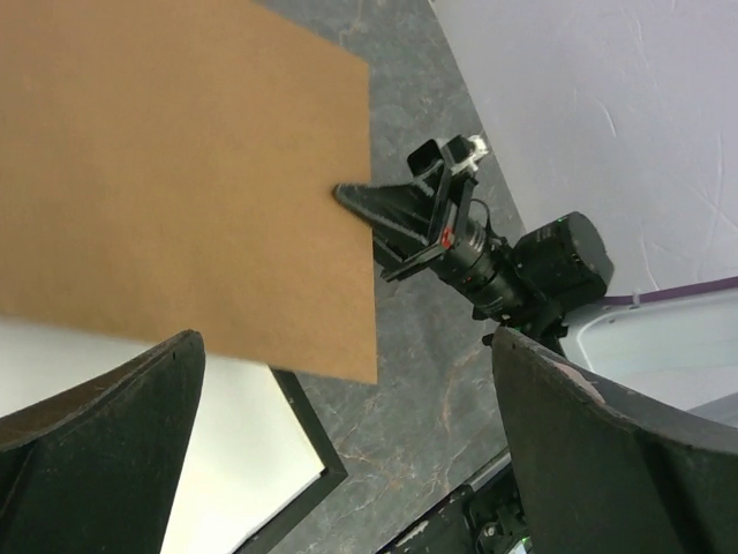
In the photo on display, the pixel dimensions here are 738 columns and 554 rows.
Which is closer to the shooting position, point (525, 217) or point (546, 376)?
point (546, 376)

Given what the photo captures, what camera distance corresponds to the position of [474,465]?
557 millimetres

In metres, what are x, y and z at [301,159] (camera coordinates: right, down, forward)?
(-0.049, -0.085, 0.360)

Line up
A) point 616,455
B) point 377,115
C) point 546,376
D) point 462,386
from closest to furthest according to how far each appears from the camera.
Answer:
point 616,455
point 546,376
point 462,386
point 377,115

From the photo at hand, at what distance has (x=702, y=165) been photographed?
66.6 cm

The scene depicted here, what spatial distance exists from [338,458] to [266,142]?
0.271 meters

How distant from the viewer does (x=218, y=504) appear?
361 millimetres

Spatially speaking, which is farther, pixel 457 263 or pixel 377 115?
pixel 377 115

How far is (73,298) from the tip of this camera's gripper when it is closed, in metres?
0.159

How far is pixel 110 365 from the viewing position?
13.55 inches

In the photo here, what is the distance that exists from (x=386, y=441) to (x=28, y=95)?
398 millimetres

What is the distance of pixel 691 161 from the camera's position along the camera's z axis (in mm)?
673

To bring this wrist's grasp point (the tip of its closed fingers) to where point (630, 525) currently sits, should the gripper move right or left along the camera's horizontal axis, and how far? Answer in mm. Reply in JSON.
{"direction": "right", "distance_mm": 47}

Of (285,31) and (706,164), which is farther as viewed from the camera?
(706,164)

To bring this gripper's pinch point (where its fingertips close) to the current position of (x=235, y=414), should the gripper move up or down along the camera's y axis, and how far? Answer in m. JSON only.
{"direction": "down", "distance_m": 0.090}

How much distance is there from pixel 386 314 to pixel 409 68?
396 millimetres

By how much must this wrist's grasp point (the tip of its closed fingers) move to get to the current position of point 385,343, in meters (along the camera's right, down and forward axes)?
(0.024, 0.051, 0.379)

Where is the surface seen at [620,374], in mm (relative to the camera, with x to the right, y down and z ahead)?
(204, 79, 408)

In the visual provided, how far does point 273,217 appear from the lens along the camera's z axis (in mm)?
324

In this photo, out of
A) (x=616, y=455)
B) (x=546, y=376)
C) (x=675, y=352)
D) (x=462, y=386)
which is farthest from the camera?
(x=462, y=386)

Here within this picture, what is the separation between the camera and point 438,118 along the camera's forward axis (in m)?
0.741

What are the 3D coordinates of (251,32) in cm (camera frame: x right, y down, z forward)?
(-9.0, -18.7, 37.9)

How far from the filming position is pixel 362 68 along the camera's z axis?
448 millimetres

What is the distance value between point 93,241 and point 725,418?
46.9 cm

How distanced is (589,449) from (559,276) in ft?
1.102

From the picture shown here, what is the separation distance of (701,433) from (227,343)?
0.236 m

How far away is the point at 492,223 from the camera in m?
0.751
